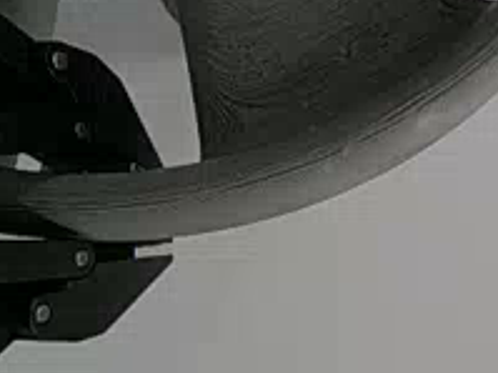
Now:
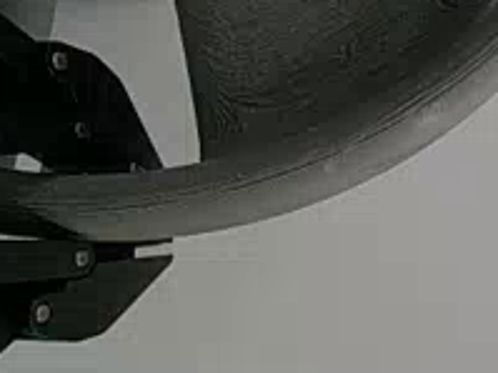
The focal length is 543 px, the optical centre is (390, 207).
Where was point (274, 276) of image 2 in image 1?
[318, 281]
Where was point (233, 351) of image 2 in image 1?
[284, 345]
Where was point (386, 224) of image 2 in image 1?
[414, 237]
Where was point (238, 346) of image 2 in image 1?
[288, 341]
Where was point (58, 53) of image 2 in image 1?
on the gripper
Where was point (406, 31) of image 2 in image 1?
moved
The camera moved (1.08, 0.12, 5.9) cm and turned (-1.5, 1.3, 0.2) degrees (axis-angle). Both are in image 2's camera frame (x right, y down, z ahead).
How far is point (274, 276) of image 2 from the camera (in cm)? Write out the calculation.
Match in image 1: (318, 281)
Lens distortion: small
Without the rotation = (318, 281) rotated by (1.5, -1.3, -0.2) degrees = (306, 267)
Parallax in x = 306 - 274 = 32 px
Pixels from centre = 306 - 390 = -84 px
Depth = (focal length * move right - pixels from centre * move ahead) / parallax = (543 * 1.08 - (-84) * 5.9) / 32 = (586.44 - (-495.6)) / 32 = 1082.04 / 32 = 33.8 cm
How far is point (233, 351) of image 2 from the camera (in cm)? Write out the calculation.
Match in image 1: (284, 345)
Lens distortion: small
Without the rotation = (284, 345) rotated by (1.5, -1.3, -0.2) degrees = (272, 331)
Parallax in x = 272 - 233 = 39 px
Pixels from centre = 272 - 390 = -118 px
Depth = (focal length * move right - pixels from centre * move ahead) / parallax = (543 * 1.08 - (-118) * 5.9) / 39 = (586.44 - (-696.2)) / 39 = 1282.64 / 39 = 32.9 cm
